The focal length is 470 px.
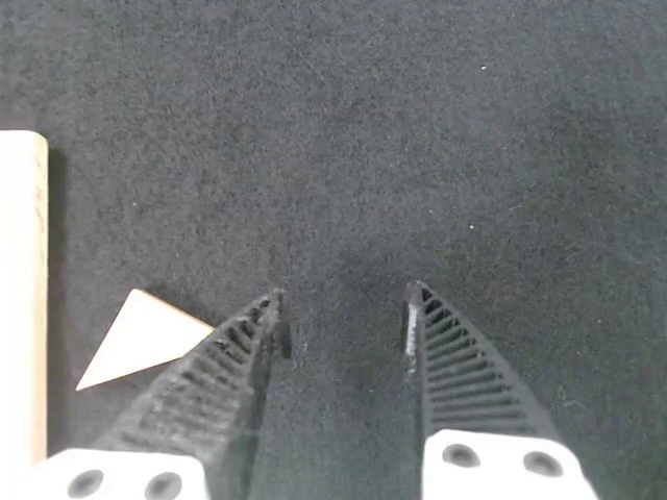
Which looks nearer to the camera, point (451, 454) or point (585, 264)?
point (451, 454)

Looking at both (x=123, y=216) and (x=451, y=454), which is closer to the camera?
(x=451, y=454)

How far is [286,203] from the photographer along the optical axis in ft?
0.56

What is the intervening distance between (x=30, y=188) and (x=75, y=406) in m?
0.07

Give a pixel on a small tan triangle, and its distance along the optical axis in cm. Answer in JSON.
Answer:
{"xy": [141, 340], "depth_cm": 15.0}

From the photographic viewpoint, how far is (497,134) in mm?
178

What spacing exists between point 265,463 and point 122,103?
0.441 feet

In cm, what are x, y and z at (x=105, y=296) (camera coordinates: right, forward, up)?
(-7.5, 16.0, -1.8)

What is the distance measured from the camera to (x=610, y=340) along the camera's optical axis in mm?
168

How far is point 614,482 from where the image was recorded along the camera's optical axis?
0.16m

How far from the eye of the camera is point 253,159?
171 millimetres

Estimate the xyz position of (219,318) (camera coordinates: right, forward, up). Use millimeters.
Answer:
(-37, 161, -26)

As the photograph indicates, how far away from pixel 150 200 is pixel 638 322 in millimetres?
179

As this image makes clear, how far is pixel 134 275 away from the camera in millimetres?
162

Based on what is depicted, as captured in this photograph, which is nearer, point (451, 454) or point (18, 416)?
point (451, 454)

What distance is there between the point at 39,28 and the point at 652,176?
236mm

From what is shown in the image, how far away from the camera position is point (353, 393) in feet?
0.53

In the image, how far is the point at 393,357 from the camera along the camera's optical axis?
16.3 centimetres
